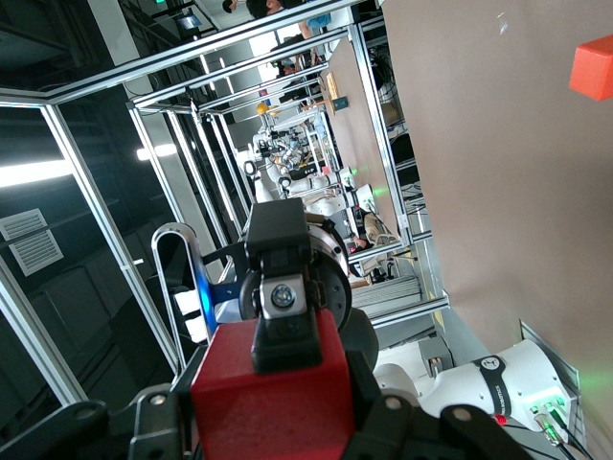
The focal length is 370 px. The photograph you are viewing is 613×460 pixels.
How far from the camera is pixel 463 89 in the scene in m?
0.839

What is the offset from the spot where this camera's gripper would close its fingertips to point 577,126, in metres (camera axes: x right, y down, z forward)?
(0.395, -0.211, 0.362)

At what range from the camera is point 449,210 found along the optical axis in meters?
1.191

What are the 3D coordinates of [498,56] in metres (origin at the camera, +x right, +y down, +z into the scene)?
(0.341, -0.316, 0.661)

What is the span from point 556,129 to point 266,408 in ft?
2.094

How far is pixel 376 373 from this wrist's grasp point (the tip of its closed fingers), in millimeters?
973

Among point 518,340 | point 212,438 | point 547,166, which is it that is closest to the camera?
point 212,438

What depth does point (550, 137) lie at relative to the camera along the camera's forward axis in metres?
0.592

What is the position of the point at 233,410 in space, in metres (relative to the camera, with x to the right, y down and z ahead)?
(-0.024, 0.057, 0.117)

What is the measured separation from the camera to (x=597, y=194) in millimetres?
528

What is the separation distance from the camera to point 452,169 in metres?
1.054

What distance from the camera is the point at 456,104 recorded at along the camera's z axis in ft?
2.946

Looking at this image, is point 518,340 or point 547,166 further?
point 518,340

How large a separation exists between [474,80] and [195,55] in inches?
35.06

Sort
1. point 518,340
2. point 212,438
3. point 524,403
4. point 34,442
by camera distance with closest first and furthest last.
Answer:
point 34,442, point 212,438, point 524,403, point 518,340

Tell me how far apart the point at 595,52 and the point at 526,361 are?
651mm

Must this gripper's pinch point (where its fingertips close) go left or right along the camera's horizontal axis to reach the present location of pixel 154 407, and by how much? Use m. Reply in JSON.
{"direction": "left", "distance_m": 0.036}

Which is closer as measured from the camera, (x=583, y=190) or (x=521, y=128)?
(x=583, y=190)

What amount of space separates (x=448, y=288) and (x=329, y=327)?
1481 millimetres

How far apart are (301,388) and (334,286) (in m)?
0.139

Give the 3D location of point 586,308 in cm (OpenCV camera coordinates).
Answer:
(47.7, 13.2, 63.1)

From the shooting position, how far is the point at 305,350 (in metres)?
0.119

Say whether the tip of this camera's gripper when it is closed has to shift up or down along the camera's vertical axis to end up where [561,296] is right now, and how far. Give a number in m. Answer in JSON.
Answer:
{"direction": "down", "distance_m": 0.064}

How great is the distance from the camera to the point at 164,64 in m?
1.212

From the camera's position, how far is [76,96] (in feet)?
3.974

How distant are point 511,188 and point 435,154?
0.434 m

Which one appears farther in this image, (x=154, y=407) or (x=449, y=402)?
(x=449, y=402)
